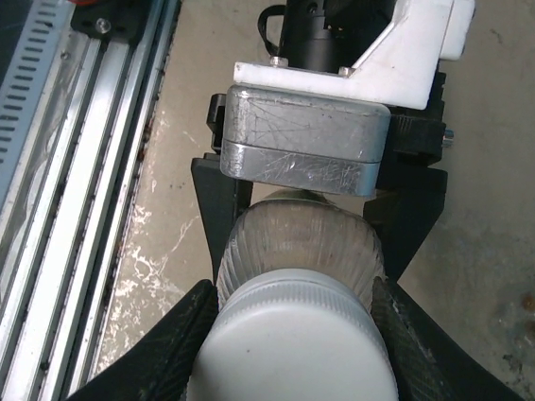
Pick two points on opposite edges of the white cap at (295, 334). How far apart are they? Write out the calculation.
True size ~ 3.0 cm
Edge pixels: (209, 334), (380, 334)
Size in pixels = 380 - 209 = 171 px
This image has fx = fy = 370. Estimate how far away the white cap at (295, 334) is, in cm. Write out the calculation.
Distance from the camera = focal length * true size / size in pixels = 370 * 3.0 / 171 = 6.5 cm
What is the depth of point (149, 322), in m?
0.327
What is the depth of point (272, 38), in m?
0.408
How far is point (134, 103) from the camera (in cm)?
38.0
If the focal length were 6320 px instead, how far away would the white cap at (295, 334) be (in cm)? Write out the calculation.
Distance from the camera = focal length * true size / size in pixels = 6320 * 3.0 / 171 = 110.9 cm
